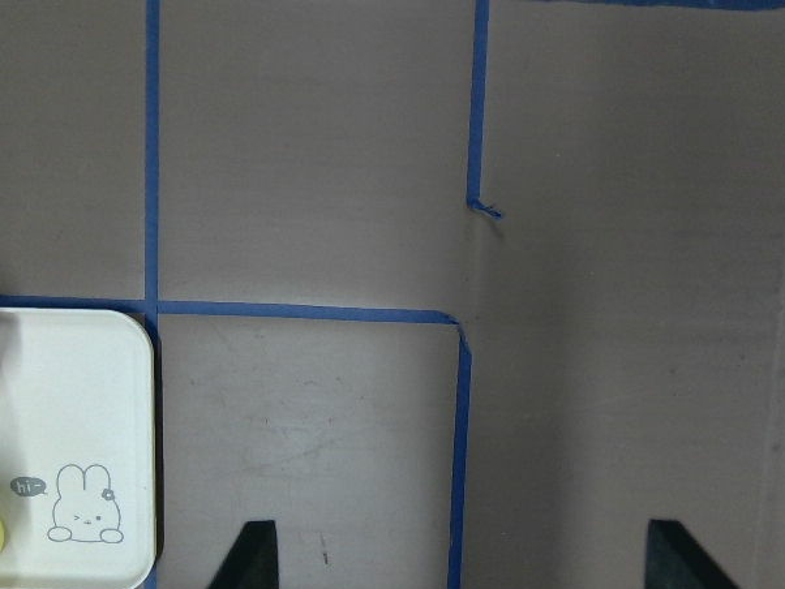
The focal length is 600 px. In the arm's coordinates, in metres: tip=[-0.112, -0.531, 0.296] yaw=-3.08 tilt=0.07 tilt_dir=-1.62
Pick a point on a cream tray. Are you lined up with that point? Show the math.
Cream tray: at (80, 431)
Going straight down, the gripper lands at: (437, 374)
Gap right in the picture ≈ -0.277 m
Gap up in the picture ≈ -0.039 m
Picture right, in the arm's axes = (cos(yaw), sin(yaw)) = (cos(-3.08), sin(-3.08)) = (-0.998, -0.062)
Picture up, in the arm's axes = (-sin(yaw), cos(yaw)) = (0.062, -0.998)
Move = gap right × picture right + gap up × picture up = -0.277 × (-0.998, -0.062) + (-0.039) × (0.062, -0.998) = (0.274, 0.056) m
Goal = tip + move = (-0.112, -0.531) + (0.274, 0.056) = (0.162, -0.475) m
Distance to move = √(0.274² + 0.056²) = 0.280 m
Lined up (within 0.02 m)? 0.280 ≥ 0.02, so no
